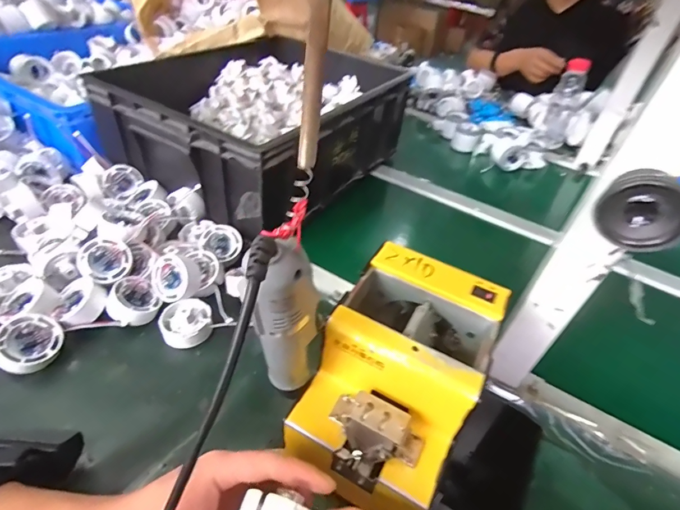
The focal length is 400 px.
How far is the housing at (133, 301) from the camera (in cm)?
46.2
